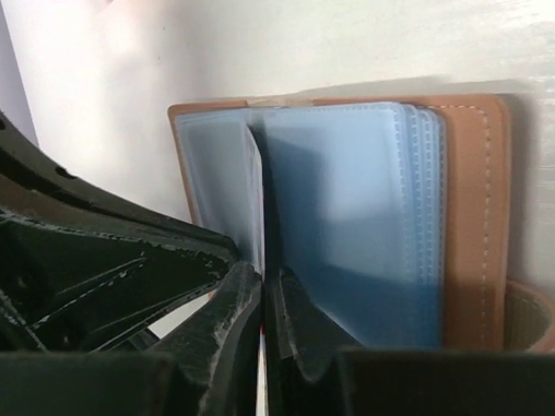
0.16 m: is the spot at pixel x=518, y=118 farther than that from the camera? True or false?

False.

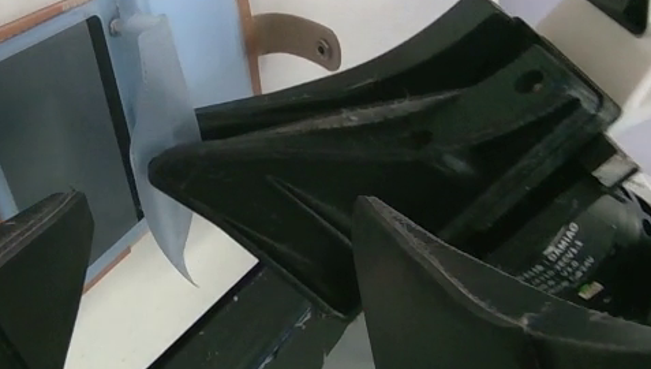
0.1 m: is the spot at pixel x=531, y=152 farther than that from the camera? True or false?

True.

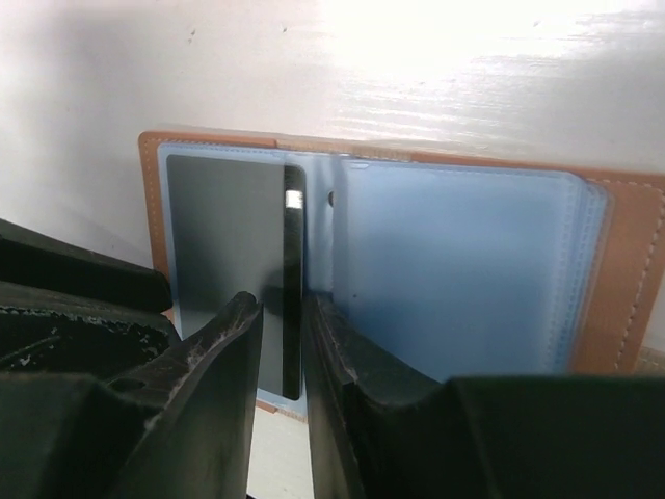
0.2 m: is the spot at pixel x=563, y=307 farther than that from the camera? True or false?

False.

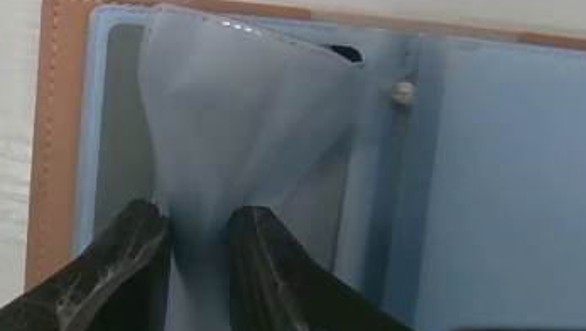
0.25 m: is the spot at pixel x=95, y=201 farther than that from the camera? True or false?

False.

